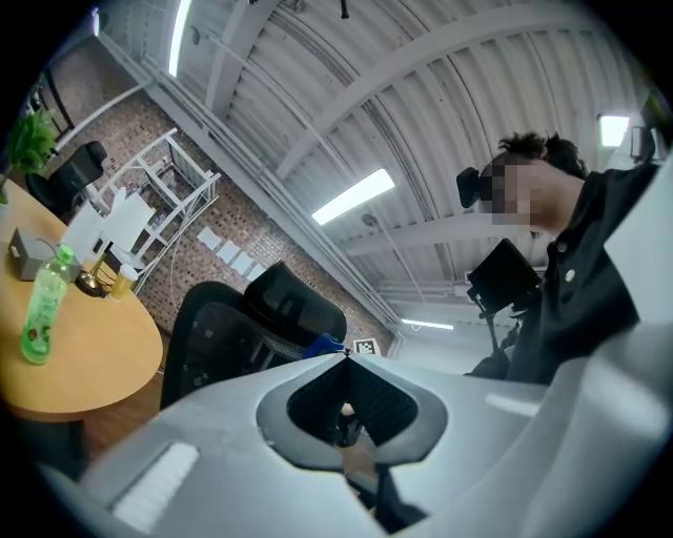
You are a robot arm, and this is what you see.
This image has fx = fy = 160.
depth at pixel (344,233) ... 9.7 feet
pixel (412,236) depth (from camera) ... 6.5 feet
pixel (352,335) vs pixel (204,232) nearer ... pixel (204,232)
